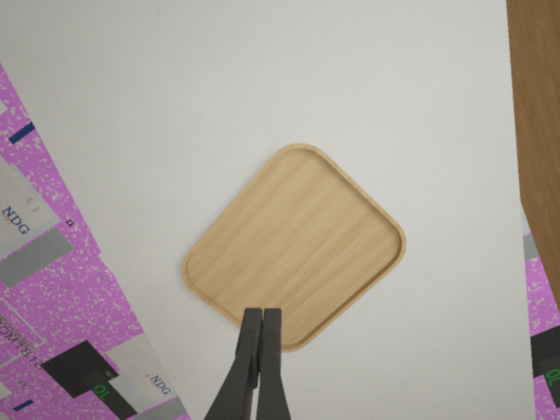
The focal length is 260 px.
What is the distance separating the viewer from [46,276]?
10.82 inches

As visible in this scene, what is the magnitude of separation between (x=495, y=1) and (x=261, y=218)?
25.9cm

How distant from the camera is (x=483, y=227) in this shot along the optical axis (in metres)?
0.252

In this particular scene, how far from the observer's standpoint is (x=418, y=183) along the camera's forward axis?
24.1 cm

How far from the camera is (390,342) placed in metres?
0.289

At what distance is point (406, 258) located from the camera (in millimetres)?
261

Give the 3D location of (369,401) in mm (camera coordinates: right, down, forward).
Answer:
(109, 232, 312)

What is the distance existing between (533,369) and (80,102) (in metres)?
0.549

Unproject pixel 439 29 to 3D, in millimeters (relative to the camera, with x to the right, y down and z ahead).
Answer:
(129, -146, 208)

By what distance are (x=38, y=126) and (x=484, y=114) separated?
39.6cm

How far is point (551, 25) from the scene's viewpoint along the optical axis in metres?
0.787

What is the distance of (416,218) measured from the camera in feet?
0.820

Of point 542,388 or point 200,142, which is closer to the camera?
point 200,142

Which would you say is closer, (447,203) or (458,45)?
(458,45)

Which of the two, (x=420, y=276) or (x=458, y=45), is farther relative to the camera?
(x=420, y=276)

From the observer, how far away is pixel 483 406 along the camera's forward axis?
0.311m

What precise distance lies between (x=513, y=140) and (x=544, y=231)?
1.080m

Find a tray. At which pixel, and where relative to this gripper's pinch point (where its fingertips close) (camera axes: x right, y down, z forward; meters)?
(295, 246), offset (0.024, -0.024, 0.120)
